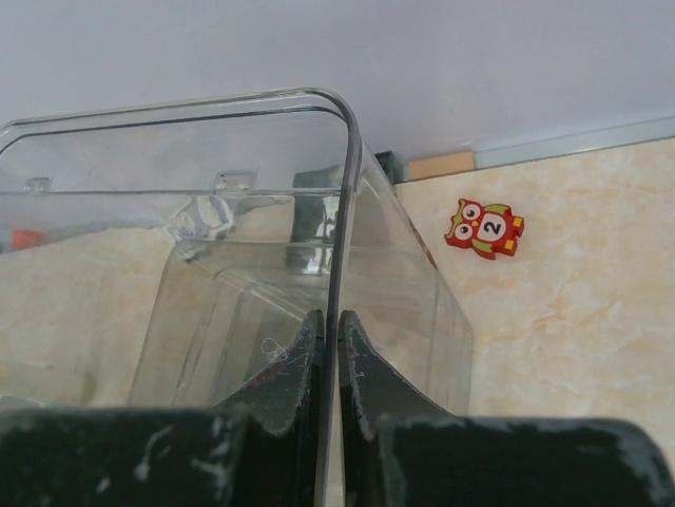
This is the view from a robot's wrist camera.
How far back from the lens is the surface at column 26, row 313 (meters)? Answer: 0.263 m
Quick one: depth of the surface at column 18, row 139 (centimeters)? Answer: 25.2 cm
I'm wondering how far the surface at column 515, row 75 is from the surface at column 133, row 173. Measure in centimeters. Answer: 35.4 cm
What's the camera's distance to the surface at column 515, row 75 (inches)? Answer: 16.7 in
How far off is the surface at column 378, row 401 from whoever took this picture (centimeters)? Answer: 7.7 cm
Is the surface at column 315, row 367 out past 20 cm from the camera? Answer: no
